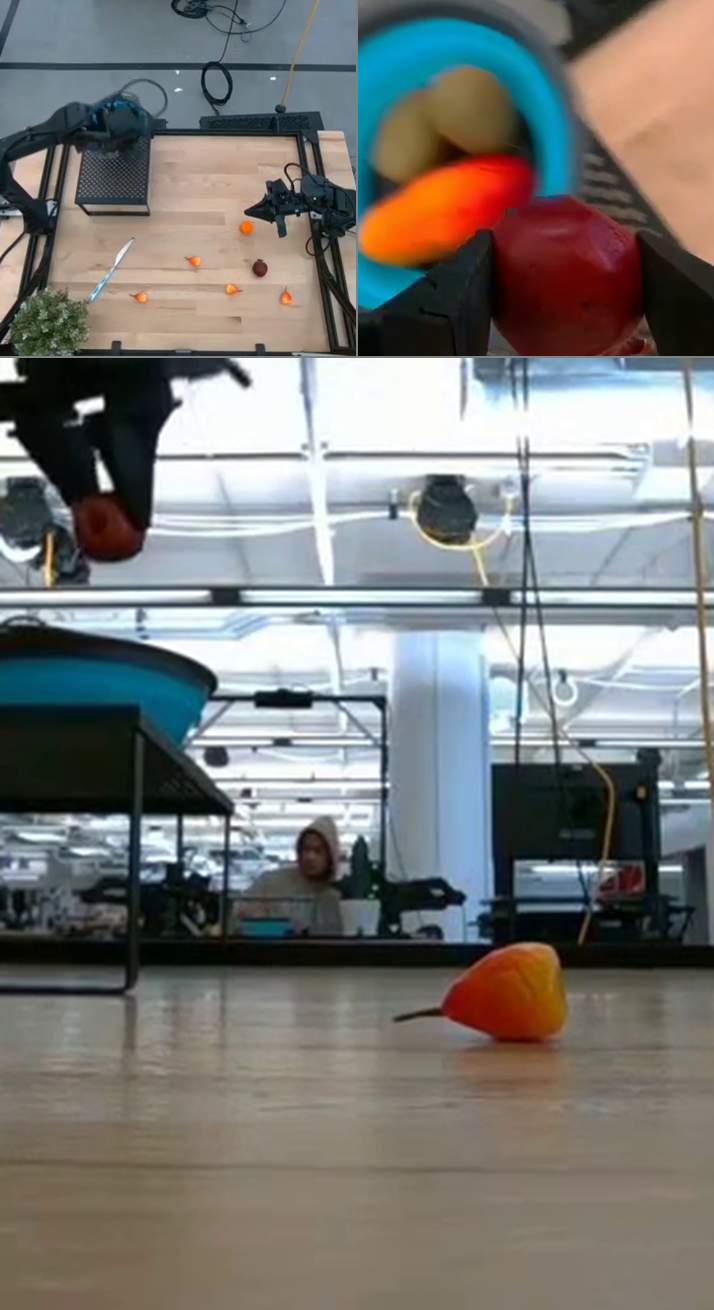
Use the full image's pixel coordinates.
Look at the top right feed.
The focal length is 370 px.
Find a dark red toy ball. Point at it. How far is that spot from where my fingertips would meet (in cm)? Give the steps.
Where the fingertips would meet: pixel (566, 244), depth ≈ 11.0 cm
Dark red toy ball: pixel (566, 281), depth ≈ 8.6 cm
Ahead = object depth - fingertip depth = 8.6 - 11.0 = -2.4 cm
Right of the fingertips ≈ -0.2 cm
Down from the fingertips ≈ 0.5 cm
Straight-line distance = sqrt(ahead^2 + right^2 + down^2) = sqrt((-2.4)^2 + (-0.2)^2 + 0.5^2) = 2.5 cm
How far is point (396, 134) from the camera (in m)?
0.241
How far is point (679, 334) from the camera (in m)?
0.078
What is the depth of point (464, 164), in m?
0.225
